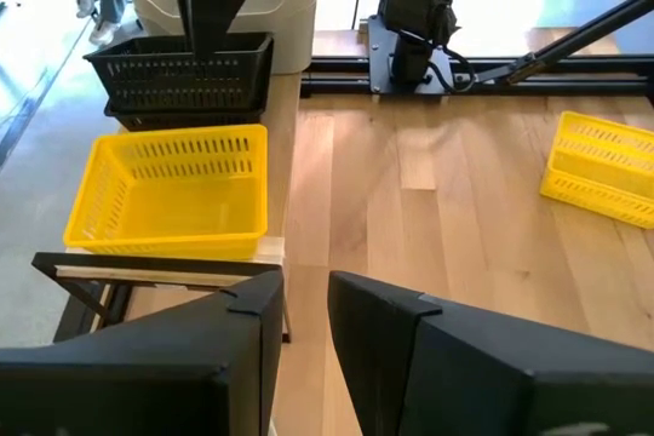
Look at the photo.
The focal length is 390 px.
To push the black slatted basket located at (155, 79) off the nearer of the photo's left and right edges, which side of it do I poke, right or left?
right

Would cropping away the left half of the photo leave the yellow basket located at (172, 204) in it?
no

